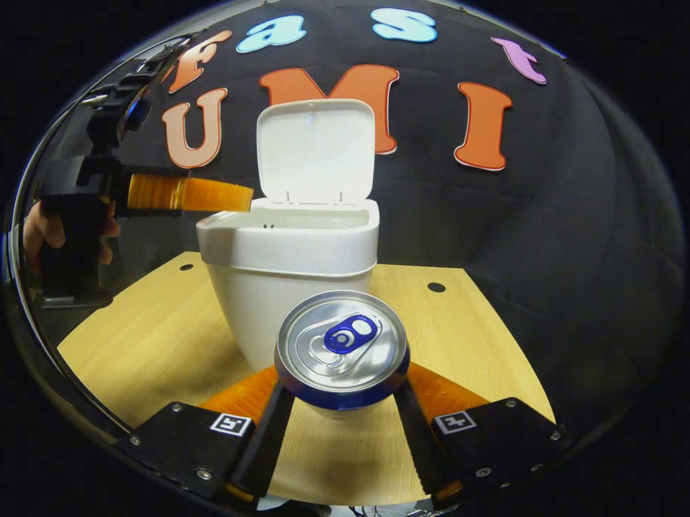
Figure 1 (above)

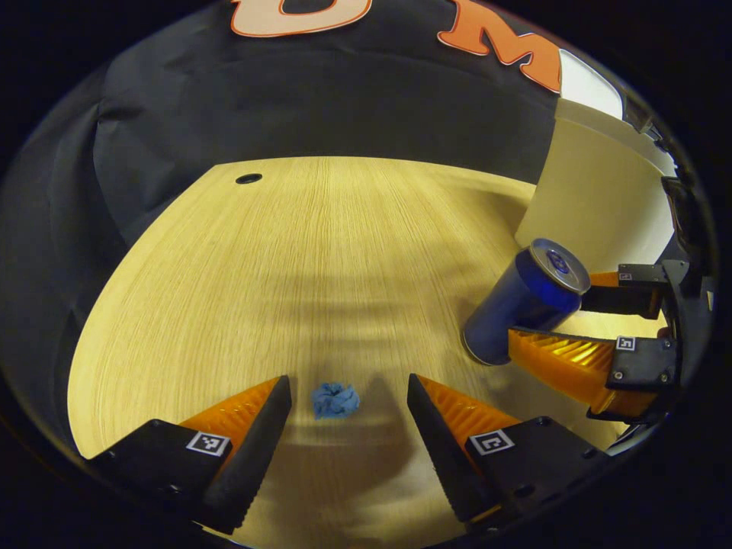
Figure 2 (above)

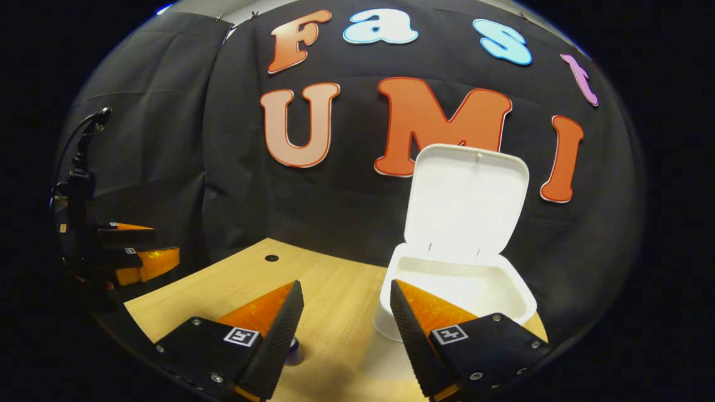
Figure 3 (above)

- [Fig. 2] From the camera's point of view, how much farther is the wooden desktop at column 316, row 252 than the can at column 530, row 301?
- 4.6 inches
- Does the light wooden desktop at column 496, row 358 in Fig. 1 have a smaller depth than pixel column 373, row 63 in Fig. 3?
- yes
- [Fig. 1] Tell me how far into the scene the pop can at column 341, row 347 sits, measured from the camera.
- 3.8 inches
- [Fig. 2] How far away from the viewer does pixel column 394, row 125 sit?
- 16.2 inches
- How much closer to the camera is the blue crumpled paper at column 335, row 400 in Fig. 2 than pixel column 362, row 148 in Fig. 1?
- 6.7 inches
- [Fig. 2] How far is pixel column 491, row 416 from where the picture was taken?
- 3.3 inches
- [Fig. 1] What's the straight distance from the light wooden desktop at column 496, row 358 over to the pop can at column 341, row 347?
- 16.6 inches
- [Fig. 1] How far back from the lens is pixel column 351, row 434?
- 9.0 inches
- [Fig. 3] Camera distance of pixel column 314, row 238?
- 28.6 inches
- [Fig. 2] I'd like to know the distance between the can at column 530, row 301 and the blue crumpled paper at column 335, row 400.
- 5.6 inches
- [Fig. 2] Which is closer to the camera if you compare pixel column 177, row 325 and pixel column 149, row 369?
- pixel column 149, row 369
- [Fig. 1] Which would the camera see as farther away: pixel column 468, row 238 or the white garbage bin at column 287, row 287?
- pixel column 468, row 238
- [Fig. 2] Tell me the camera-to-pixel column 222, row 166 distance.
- 16.0 inches
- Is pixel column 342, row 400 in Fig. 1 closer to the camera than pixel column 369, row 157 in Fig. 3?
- yes
